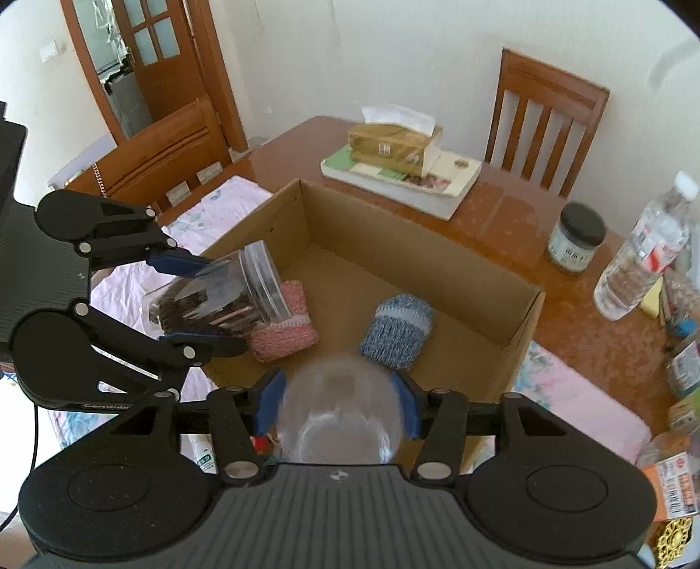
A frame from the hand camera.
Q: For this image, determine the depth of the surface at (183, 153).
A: 58.6 centimetres.
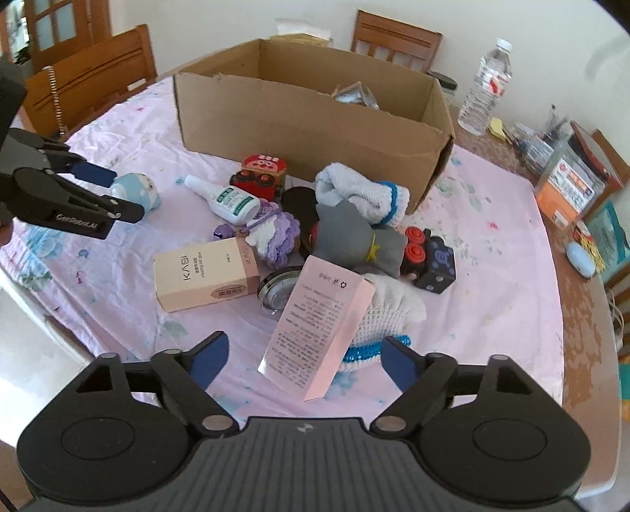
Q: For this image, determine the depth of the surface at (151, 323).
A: 19.8 centimetres.
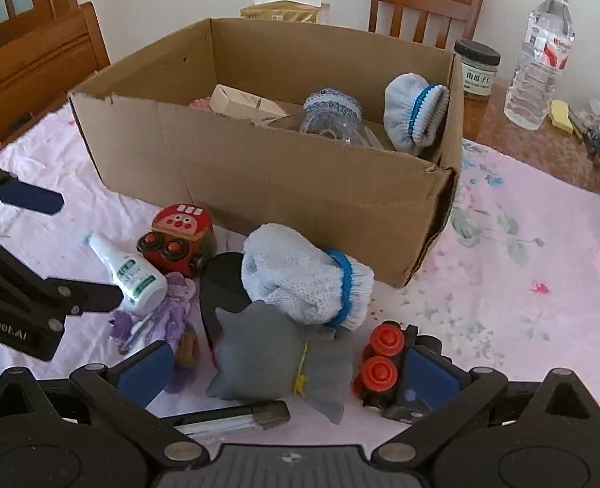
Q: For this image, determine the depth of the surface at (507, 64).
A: 101.2 centimetres.
